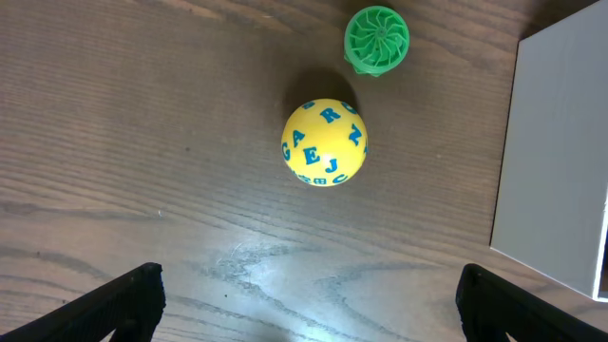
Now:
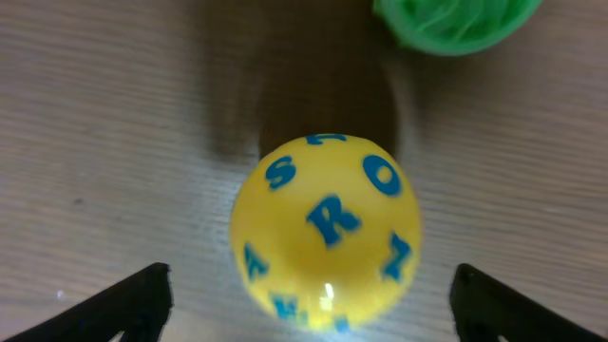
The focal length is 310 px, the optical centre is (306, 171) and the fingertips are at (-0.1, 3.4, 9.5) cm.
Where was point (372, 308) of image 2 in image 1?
[345, 153]
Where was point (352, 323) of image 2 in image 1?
[338, 161]
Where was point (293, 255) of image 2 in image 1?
[314, 127]
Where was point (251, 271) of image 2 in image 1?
[295, 142]
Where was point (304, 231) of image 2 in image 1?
[319, 118]
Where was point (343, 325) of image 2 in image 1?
[334, 163]
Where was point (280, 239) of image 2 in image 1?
[309, 123]
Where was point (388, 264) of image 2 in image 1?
[351, 134]
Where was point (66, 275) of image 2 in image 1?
[167, 198]
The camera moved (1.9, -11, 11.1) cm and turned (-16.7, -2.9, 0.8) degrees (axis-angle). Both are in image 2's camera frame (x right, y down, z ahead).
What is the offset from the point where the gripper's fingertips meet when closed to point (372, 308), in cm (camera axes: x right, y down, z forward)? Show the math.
In image 1: (345, 153)
Lens distortion: small
Corrected for the turn = (345, 153) rotated by (16.7, 2.9, -0.8) degrees = (363, 57)
Parallax in y = 57 − 308 = -251 px
Pixels from centre = 57 − 171 = -114 px
Depth = (focal length × move down − pixels from centre × move ahead) ÷ parallax = (310 × (-11) − (-114) × 11.1) ÷ (-251) = (-3410 − (-1265.4)) ÷ (-251) = -2144.6 ÷ (-251) = 8.5 cm
Right of the camera = (x − centre x) × depth ÷ focal length = (372 − 306) × 8.5 ÷ 310 = 1.8 cm
Down from the camera = (y − centre y) × depth ÷ focal length = (308 − 171) × 8.5 ÷ 310 = 3.8 cm
From the fingertips = (right, down, depth) − fingertips = (1.8, 3.8, 8.5) − (-0.1, 3.4, 9.5) = (1.9, 0.4, -1.0) cm
Is that point where the fingertips would close? yes
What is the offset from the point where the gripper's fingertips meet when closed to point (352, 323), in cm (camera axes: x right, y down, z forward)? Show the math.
In image 1: (338, 161)
Lens distortion: small
Corrected for the turn = (338, 161) rotated by (16.7, 2.9, -0.8) degrees = (355, 66)
Parallax in y = 66 − 323 = -257 px
Pixels from centre = 66 − 171 = -105 px
Depth = (focal length × move down − pixels from centre × move ahead) ÷ parallax = (310 × (-11) − (-105) × 11.1) ÷ (-257) = (-3410 − (-1165.5)) ÷ (-257) = -2244.5 ÷ (-257) = 8.7 cm
Right of the camera = (x − centre x) × depth ÷ focal length = (352 − 306) × 8.7 ÷ 310 = 1.3 cm
Down from the camera = (y − centre y) × depth ÷ focal length = (323 − 171) × 8.7 ÷ 310 = 4.3 cm
From the fingertips = (right, down, depth) − fingertips = (1.3, 4.3, 8.7) − (-0.1, 3.4, 9.5) = (1.4, 0.9, -0.8) cm
Is that point where the fingertips would close? yes
